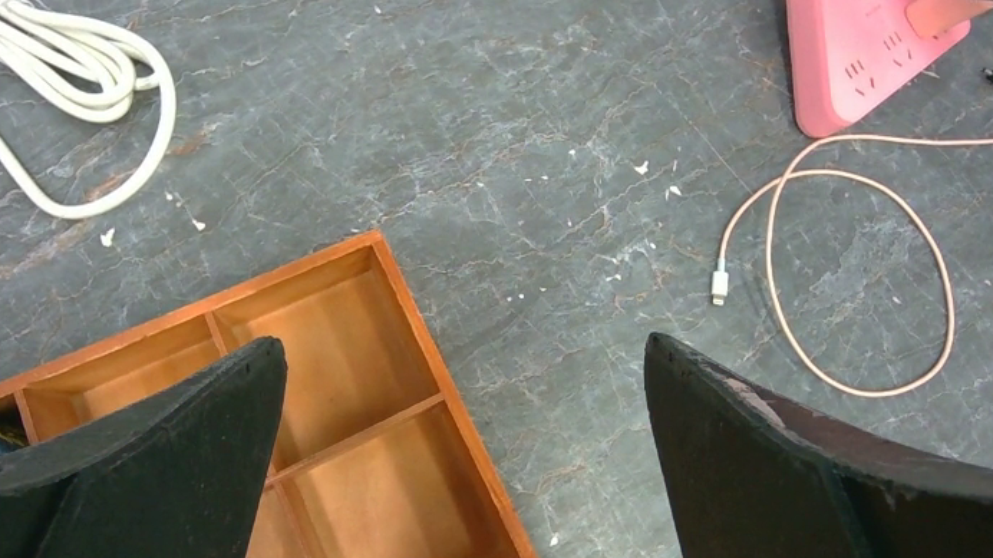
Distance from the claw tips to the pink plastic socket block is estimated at 394mm.
